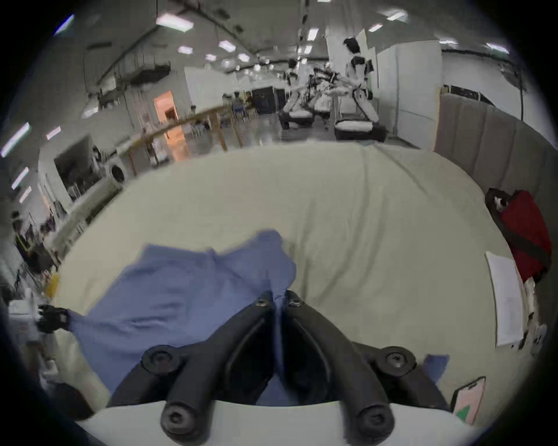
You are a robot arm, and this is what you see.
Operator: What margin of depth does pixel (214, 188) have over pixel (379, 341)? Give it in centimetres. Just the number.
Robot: 34.4
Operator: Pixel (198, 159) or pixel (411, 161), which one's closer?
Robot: pixel (411, 161)
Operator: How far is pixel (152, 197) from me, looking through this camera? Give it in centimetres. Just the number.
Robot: 55.3
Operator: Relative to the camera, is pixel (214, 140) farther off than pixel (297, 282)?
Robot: Yep
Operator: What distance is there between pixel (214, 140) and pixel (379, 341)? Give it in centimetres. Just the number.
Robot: 485.6
